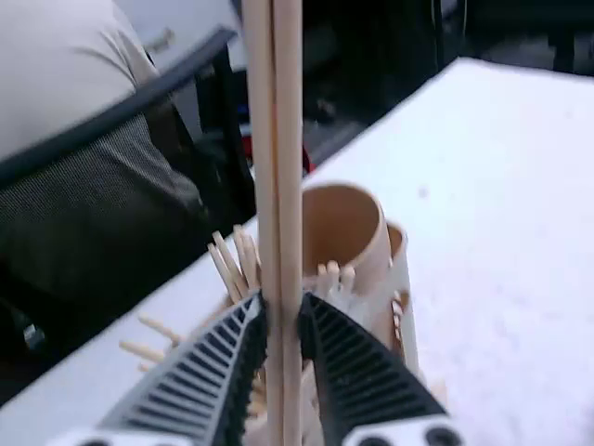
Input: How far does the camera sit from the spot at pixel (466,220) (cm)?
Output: It's 42.9cm away.
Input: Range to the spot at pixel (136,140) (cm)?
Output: The spot at pixel (136,140) sits about 56.1cm away.
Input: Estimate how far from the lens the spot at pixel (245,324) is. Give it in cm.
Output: Depth: 11.3cm.
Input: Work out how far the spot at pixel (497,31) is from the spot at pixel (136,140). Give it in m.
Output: They're about 1.411m apart.
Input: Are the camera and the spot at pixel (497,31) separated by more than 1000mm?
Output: yes
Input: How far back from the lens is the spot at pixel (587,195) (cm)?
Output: I'd say 41.1cm.
